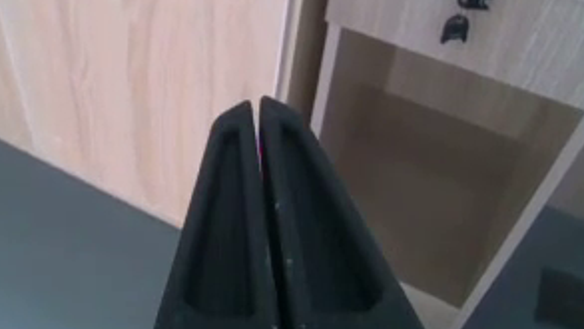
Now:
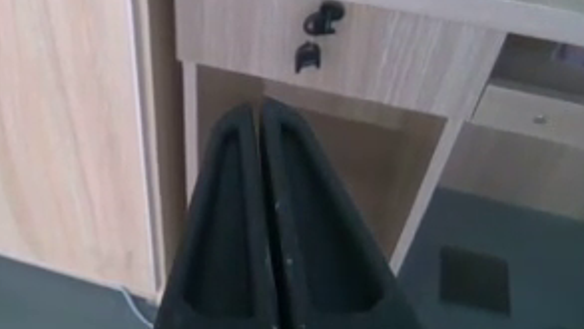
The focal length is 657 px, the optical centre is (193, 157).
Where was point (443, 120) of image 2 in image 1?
[580, 114]
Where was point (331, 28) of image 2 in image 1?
[484, 4]
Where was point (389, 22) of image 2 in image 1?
[545, 5]
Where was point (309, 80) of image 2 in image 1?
[451, 55]
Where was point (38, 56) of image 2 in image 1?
[195, 2]
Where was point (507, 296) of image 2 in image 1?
out of view
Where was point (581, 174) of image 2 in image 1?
out of view
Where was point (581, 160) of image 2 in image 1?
out of view
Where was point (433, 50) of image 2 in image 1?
out of view
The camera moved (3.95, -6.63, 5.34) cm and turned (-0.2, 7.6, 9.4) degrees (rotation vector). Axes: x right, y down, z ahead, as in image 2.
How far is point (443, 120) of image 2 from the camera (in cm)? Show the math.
In image 1: (580, 114)
Lens distortion: small
Corrected for the turn = (580, 114) rotated by (0.2, -7.6, -9.4) degrees = (460, 63)
Shift in y = 63 - 120 = -57 px
Pixels from centre = 63 - 157 = -94 px
Depth = (focal length × move down - pixels from centre × move ahead) / shift = (657 × (-6.63) - (-94) × 5.34) / (-57) = (-4355.91 - (-501.96)) / (-57) = -3853.95 / (-57) = 67.6 cm
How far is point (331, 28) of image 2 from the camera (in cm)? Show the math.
In image 1: (484, 4)
Lens distortion: small
Corrected for the turn = (484, 4) rotated by (0.2, -7.6, -9.4) degrees = (358, -28)
Shift in y = -28 - 28 = -56 px
Pixels from centre = -28 - 157 = -185 px
Depth = (focal length × move down - pixels from centre × move ahead) / shift = (657 × (-6.63) - (-185) × 5.34) / (-56) = (-4355.91 - (-987.9)) / (-56) = -3368.01 / (-56) = 60.1 cm
